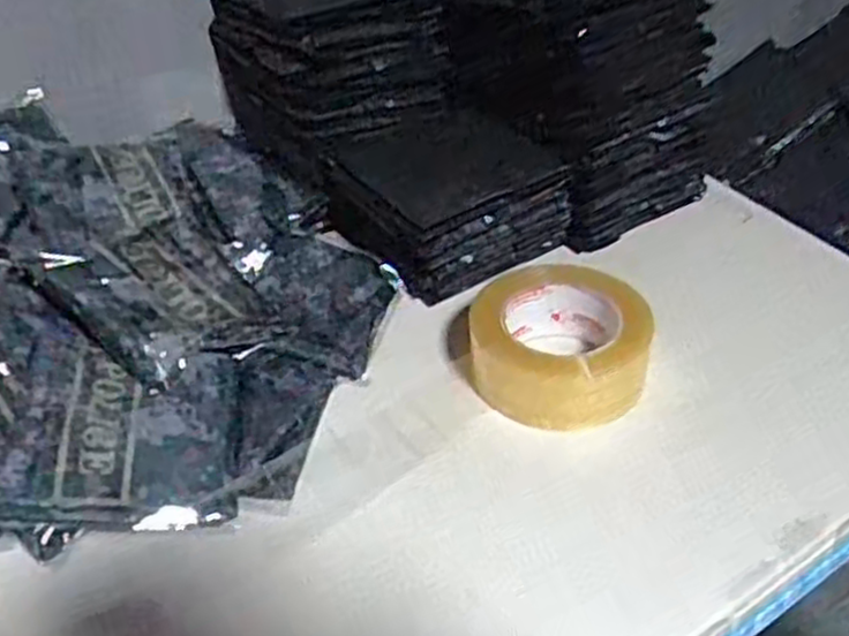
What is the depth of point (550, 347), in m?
0.56
